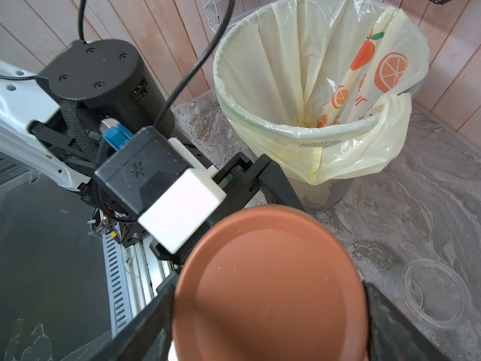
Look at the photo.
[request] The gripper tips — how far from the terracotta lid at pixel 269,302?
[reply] 0.4in
